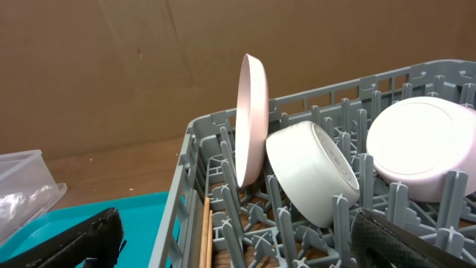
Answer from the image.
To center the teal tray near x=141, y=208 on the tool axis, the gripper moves 16.3 centimetres left and 21.8 centimetres down.
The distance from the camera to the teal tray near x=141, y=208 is 41.2 centimetres.
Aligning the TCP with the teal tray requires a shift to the left.
